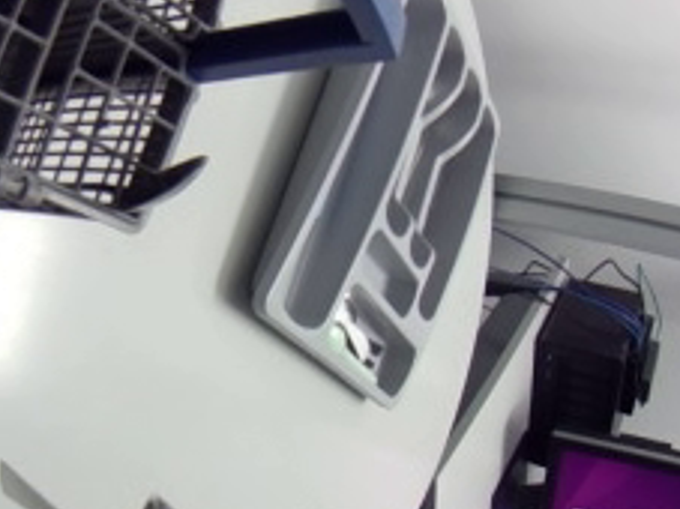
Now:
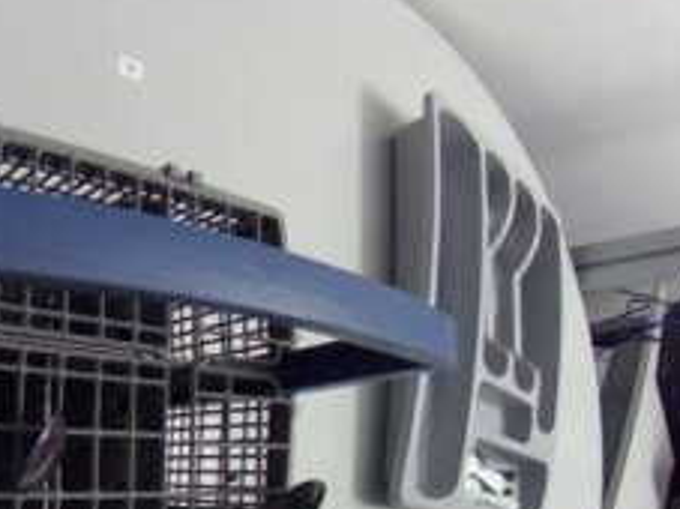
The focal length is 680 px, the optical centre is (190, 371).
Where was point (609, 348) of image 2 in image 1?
[496, 297]
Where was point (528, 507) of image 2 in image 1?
[386, 386]
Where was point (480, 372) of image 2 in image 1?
[379, 222]
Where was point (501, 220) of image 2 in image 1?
[443, 97]
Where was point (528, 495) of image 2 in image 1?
[389, 374]
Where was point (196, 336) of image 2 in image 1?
out of view
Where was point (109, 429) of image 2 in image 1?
out of view
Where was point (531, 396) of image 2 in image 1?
[421, 273]
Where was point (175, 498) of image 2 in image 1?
[33, 122]
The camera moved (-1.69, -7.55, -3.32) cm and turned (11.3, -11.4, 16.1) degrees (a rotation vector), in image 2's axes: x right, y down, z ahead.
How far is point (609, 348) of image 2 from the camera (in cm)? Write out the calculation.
In image 1: (496, 297)
Lens distortion: too large to triangulate
Estimated depth ≈ 131.1 cm
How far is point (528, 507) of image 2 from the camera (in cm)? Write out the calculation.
In image 1: (386, 386)
Lens distortion: too large to triangulate
Estimated depth ≈ 64.8 cm
